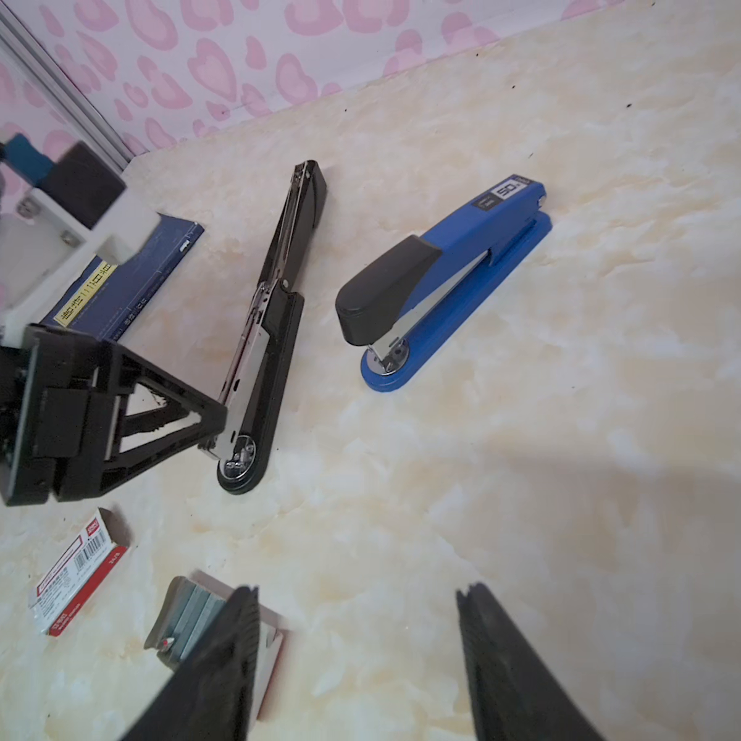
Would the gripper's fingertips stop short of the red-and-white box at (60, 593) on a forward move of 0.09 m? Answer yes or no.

Yes

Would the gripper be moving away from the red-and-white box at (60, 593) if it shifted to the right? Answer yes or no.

Yes

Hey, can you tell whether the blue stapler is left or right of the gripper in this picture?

Right

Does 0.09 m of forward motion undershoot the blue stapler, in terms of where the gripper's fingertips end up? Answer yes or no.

Yes

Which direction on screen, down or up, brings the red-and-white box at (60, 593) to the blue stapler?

Up

